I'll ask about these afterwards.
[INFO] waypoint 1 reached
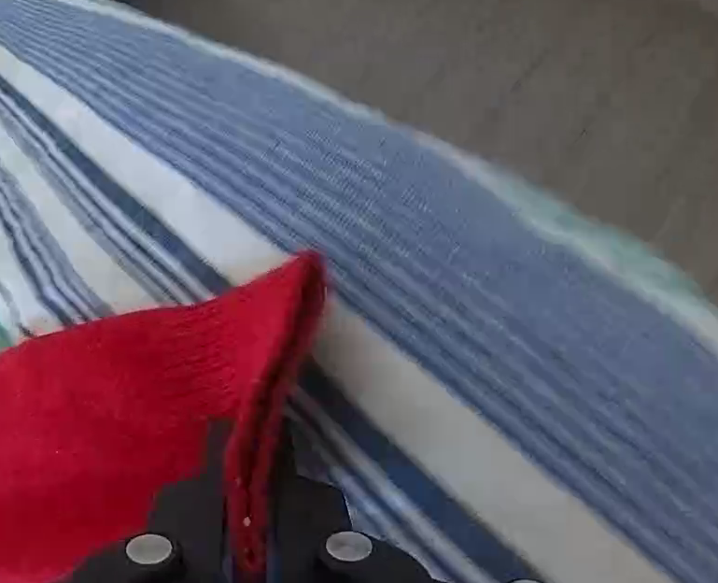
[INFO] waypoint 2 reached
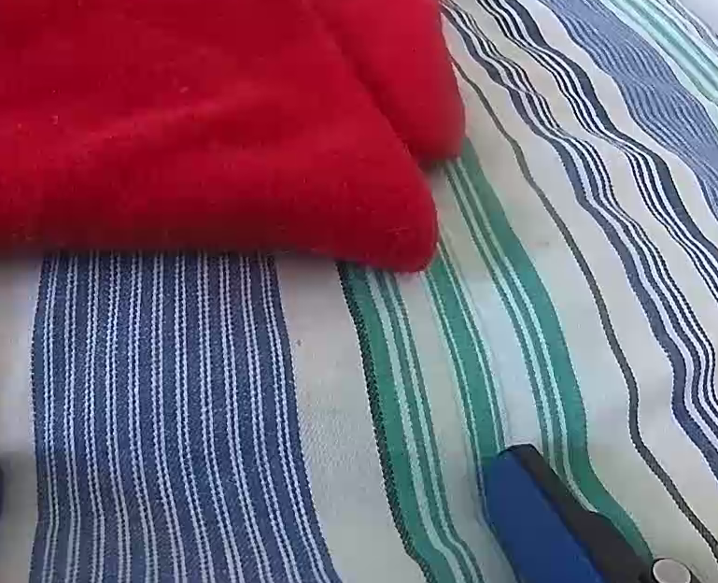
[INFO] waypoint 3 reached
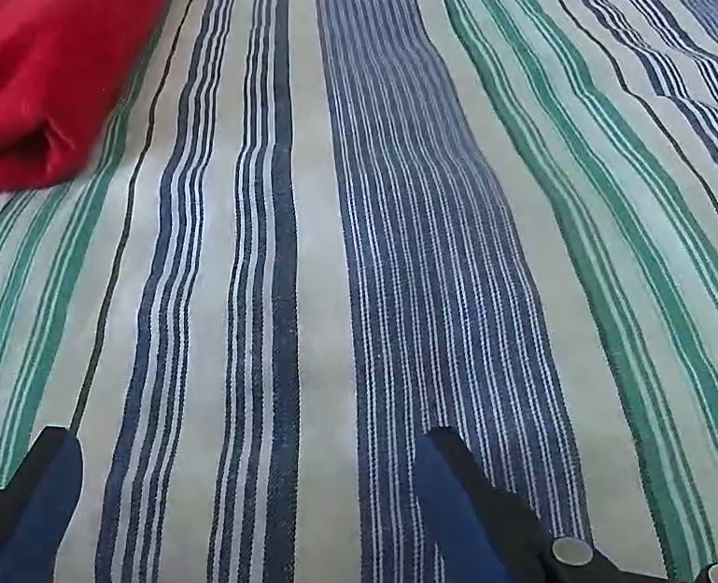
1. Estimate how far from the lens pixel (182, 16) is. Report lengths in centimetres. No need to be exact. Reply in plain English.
Maybe 26cm.
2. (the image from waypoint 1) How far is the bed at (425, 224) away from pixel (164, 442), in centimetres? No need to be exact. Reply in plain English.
8cm or so.
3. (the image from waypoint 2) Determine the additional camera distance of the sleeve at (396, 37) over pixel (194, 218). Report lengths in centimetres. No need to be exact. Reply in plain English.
That's about 6cm.
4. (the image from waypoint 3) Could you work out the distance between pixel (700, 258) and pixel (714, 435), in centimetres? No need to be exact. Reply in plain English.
~5cm
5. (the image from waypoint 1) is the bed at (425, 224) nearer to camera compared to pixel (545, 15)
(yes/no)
yes
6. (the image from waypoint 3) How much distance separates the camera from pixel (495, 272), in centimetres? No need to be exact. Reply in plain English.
The depth is 15cm.
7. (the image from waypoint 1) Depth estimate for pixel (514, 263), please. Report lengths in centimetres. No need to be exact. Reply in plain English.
About 13cm.
